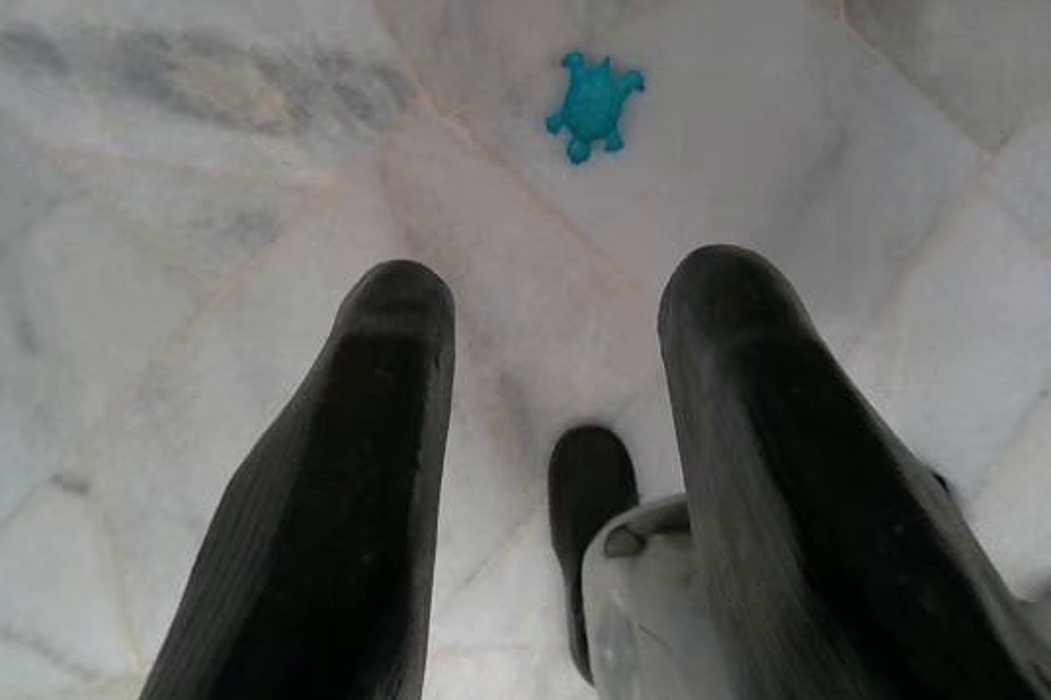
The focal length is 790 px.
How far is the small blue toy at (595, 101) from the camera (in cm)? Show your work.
Physical size ≈ 9.0 cm
Opposite edges: (580, 163), (607, 59)
Size in pixels = √((607 - 580)² + (163 - 59)²) = 107 px
Distance = focal length · physical size / size in pixels = 790 · 9.0 / 107 = 66.4 cm
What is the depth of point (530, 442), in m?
0.641
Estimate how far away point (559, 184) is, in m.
0.663
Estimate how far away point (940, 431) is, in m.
0.652
